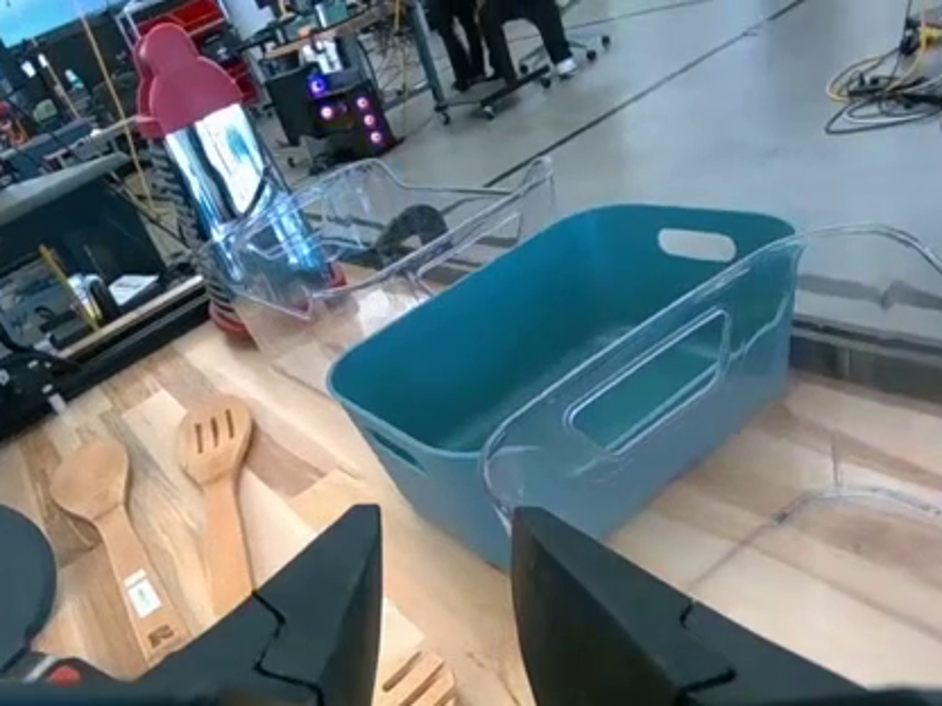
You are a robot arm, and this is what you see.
finger-to-pale wooden handle at column 155, row 614 gap ... 0.308 meters
